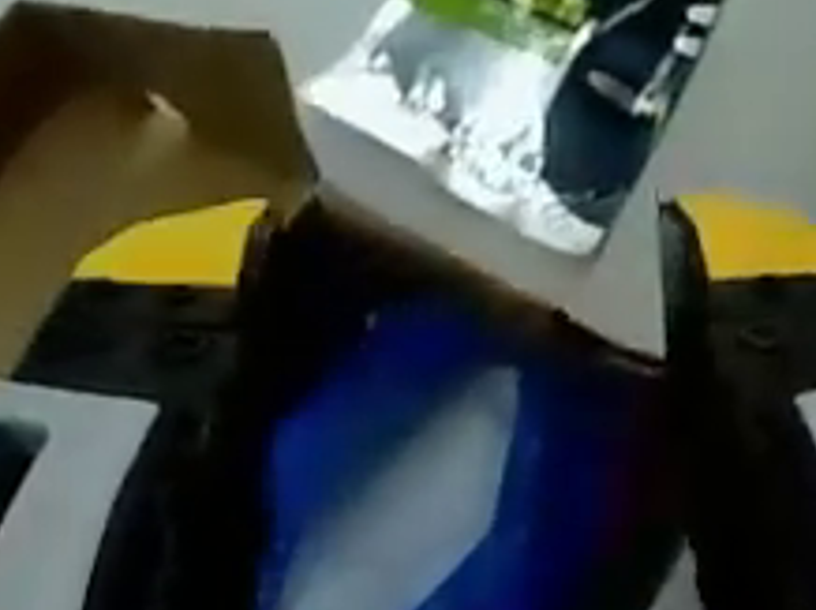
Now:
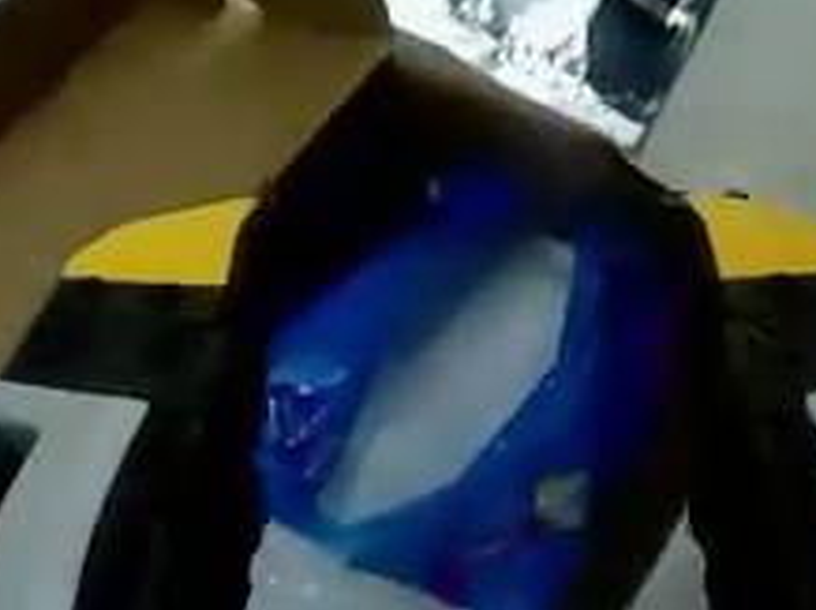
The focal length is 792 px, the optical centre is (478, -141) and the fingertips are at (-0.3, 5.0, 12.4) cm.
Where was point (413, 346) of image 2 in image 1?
[351, 488]
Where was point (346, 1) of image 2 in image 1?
[268, 135]
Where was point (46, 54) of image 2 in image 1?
out of view
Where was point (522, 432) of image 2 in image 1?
[454, 594]
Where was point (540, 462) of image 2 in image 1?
out of view
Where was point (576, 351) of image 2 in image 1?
[510, 523]
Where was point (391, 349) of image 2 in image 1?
[327, 493]
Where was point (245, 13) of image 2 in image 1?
[172, 122]
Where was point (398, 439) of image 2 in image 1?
[333, 588]
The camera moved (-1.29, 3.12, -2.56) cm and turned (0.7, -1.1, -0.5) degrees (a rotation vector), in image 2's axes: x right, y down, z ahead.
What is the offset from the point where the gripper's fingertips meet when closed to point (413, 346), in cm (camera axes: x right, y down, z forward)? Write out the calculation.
In image 1: (351, 488)
Lens distortion: too large to triangulate
Estimated depth ≈ 15.2 cm
Right of the camera ≈ -1.4 cm
Down from the camera ≈ 10.8 cm
Offset = (right, down, depth) − fingertips = (-1.4, 10.8, 15.2) − (-0.3, 5.0, 12.4) = (-1.1, 5.8, 2.8) cm
Between the fingers? no
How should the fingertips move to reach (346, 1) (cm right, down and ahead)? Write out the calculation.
In image 1: (268, 135)
Lens distortion: too large to triangulate
Estimated depth ≈ 20.9 cm
Right of the camera = (x − centre x) × depth ÷ focal length = (346 − 478) × 20.9 ÷ 792 = -3.5 cm
Down from the camera = (y − centre y) × depth ÷ focal length = (1 − (-141)) × 20.9 ÷ 792 = 3.7 cm
Offset = (right, down, depth) − fingertips = (-3.5, 3.7, 20.9) − (-0.3, 5.0, 12.4) = (-3.2, -1.3, 8.5) cm
Between the fingers? no
